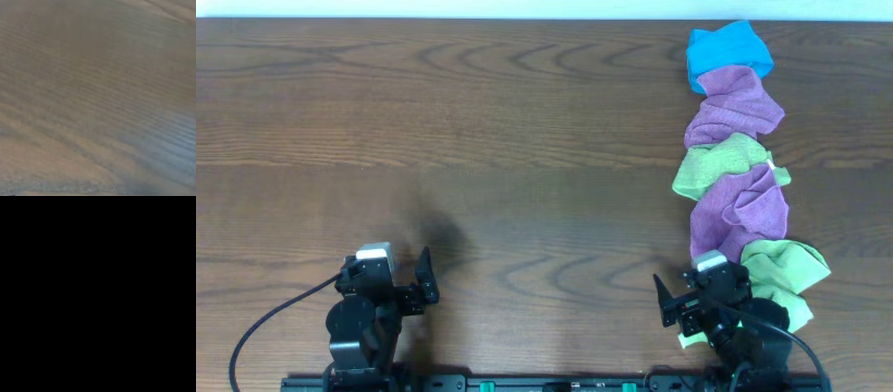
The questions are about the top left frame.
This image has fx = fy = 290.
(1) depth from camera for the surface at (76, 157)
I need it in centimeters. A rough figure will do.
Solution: Close to 22 centimeters.
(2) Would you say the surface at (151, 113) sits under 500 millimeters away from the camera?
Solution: yes
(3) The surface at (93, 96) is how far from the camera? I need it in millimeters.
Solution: I'd say 247 millimeters.
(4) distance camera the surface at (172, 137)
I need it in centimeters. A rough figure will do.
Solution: That's 22 centimeters.
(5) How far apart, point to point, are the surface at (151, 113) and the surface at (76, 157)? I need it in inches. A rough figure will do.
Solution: About 3 inches.
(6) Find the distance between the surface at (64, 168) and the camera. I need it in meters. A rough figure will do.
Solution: 0.21 meters.
